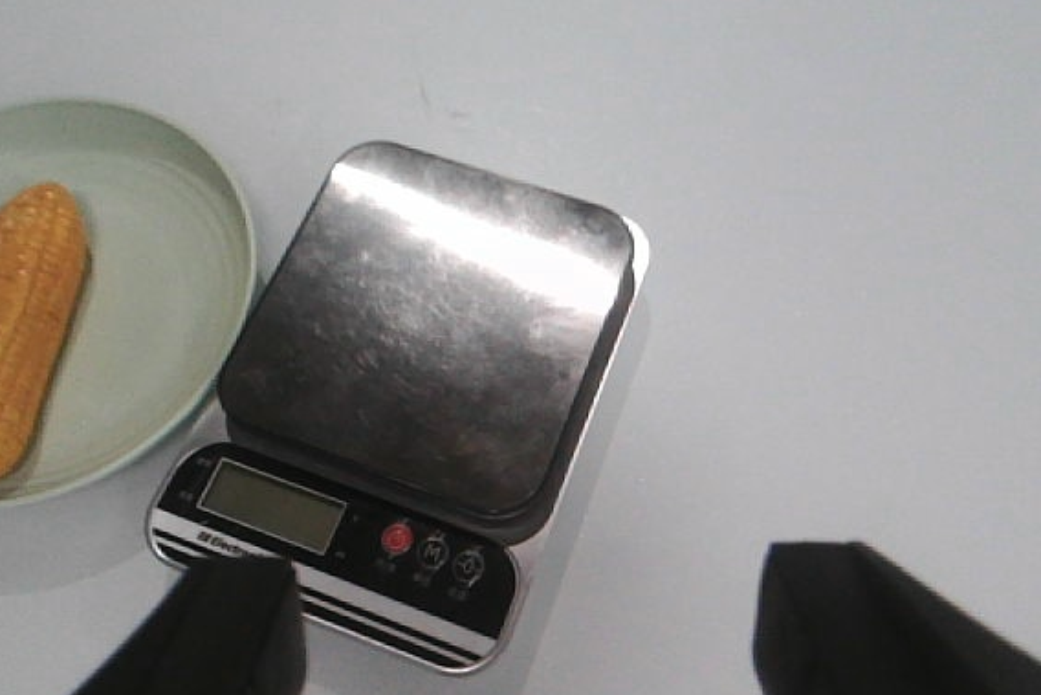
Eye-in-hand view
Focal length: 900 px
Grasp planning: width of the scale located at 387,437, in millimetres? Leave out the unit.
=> 141
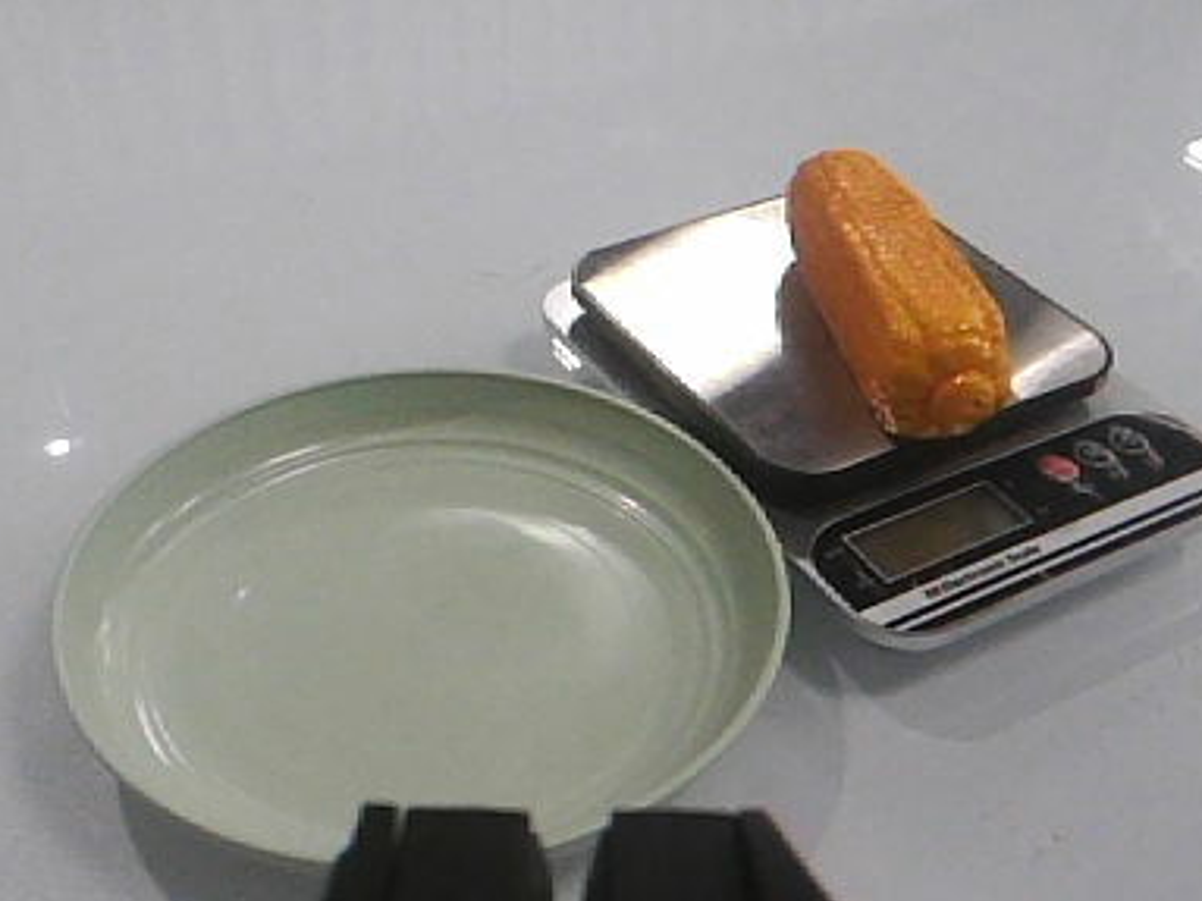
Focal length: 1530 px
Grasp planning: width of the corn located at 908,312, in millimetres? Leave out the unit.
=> 44
